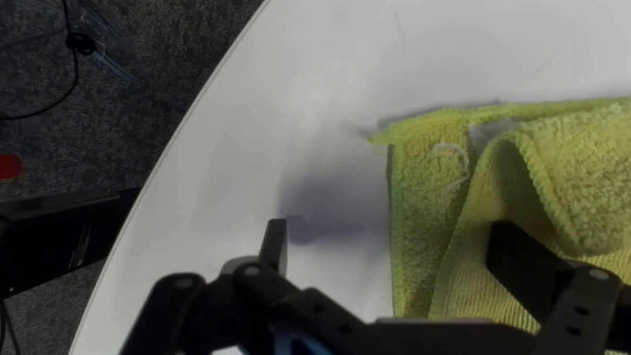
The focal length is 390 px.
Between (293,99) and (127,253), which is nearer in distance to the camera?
(293,99)

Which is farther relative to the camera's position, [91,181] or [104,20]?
[91,181]

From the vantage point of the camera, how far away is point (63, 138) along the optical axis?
3.262ft

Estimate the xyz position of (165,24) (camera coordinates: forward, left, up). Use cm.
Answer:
(91.4, 35.4, 36.2)

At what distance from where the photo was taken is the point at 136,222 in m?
0.185

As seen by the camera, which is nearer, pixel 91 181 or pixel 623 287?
pixel 623 287

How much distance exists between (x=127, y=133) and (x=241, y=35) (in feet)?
2.974

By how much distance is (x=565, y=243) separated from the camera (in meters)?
0.140

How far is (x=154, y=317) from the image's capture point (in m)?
0.093

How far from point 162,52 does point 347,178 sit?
89.7cm

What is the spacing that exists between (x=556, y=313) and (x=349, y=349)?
0.051 m

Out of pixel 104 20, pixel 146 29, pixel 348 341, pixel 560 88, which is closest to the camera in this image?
pixel 348 341

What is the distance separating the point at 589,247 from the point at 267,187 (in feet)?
0.408

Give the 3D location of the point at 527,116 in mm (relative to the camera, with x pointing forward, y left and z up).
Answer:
(153, -84, 24)

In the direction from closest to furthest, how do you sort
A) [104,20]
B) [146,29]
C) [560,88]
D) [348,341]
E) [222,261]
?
[348,341] → [560,88] → [222,261] → [104,20] → [146,29]

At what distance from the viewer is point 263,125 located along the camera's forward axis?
6.66 inches

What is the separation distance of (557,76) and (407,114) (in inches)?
2.29

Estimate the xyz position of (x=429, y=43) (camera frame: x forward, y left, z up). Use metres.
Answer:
(0.155, -0.046, 0.054)

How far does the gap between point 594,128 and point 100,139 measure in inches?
41.64

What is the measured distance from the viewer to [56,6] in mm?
973

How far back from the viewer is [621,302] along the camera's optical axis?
0.361 ft

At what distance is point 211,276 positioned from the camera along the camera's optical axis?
0.182 meters

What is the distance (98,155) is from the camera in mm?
983
